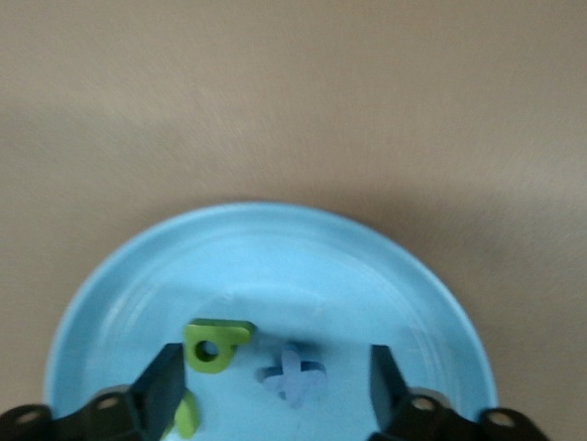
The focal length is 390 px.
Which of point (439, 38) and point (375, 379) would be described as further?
point (439, 38)

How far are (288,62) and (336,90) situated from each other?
0.025m

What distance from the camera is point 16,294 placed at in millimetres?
197

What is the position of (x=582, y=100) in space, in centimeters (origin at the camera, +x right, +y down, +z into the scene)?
(12.8, -5.3, 16.7)

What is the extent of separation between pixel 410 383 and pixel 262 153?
129mm

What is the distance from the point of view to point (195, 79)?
178mm

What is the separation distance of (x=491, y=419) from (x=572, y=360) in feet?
0.384

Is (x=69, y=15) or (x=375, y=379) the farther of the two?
(x=69, y=15)

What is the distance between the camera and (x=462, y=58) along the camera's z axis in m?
0.169

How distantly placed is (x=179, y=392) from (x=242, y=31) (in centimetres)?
15.6

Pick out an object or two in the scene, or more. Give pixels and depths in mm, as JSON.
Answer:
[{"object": "pale blue letter", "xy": [294, 374], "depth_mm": 178}, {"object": "blue plate", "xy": [278, 272], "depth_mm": 178}]

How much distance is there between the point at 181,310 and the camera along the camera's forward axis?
0.184 meters

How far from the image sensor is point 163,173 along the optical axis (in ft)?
0.603

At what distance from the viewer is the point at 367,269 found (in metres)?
0.170

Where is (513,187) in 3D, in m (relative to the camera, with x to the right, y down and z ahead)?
(0.101, -0.015, 0.173)

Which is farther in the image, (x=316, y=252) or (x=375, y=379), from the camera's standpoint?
(x=316, y=252)

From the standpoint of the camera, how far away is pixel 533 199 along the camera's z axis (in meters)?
0.173

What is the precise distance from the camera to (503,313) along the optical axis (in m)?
0.180
